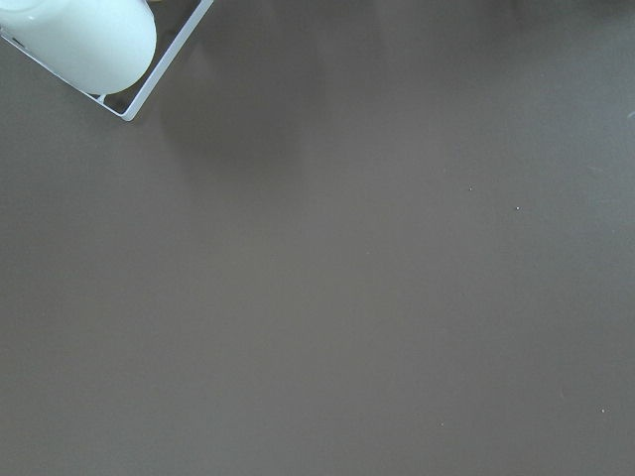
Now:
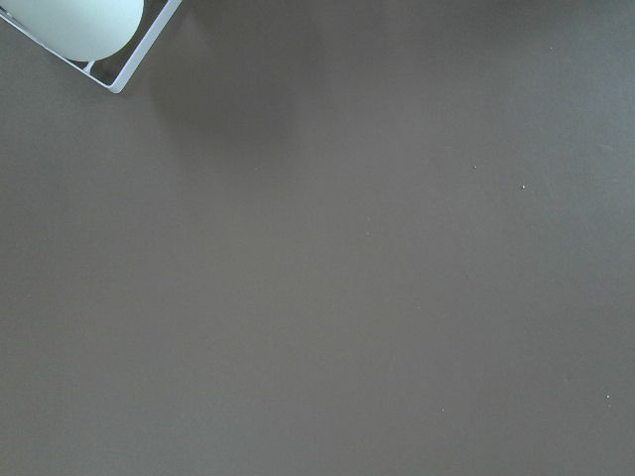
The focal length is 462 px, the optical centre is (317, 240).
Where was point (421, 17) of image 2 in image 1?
[417, 47]
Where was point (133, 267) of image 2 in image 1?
[143, 287]
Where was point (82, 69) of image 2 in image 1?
[96, 99]
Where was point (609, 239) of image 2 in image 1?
[601, 258]
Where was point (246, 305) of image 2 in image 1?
[252, 323]
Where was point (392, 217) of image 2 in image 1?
[391, 238]
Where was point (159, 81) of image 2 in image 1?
[168, 110]
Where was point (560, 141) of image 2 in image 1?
[552, 164]
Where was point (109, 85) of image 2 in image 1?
[122, 114]
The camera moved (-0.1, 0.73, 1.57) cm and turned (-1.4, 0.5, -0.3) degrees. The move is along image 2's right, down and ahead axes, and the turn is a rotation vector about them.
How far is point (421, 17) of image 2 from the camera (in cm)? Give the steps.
In image 1: (417, 47)
Lens distortion: small
Corrected for the turn = (417, 47) rotated by (1.4, -0.5, 0.3) degrees = (415, 35)
Shift in y = 35 - 17 = 18 px
Pixels from centre = 35 - 240 = -205 px
Depth = (focal length · move down - pixels from centre · move ahead) / shift = (462 · 0.73 - (-205) · 1.57) / 18 = (337.26 - (-321.85)) / 18 = 659.11 / 18 = 36.6 cm
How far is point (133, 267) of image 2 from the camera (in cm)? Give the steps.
In image 1: (143, 287)
Lens distortion: small
Corrected for the turn = (143, 287) rotated by (1.4, -0.5, 0.3) degrees = (139, 275)
Shift in y = 275 - 267 = 8 px, too small to triangulate
Depth ≈ 36.5 cm
